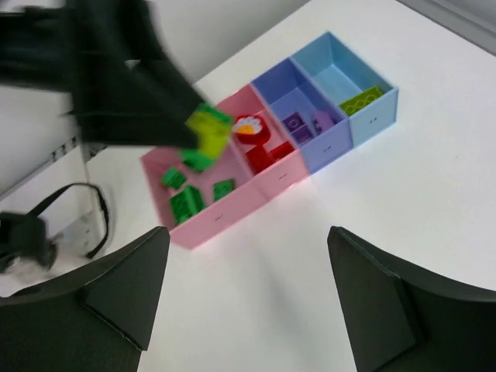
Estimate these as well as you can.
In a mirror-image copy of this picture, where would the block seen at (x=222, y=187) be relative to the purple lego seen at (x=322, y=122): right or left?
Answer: right
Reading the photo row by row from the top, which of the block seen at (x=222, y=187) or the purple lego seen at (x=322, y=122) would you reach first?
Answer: the purple lego
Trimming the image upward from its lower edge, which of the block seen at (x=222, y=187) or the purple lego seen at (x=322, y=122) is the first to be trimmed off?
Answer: the block
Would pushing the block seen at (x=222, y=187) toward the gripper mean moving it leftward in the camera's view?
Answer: no
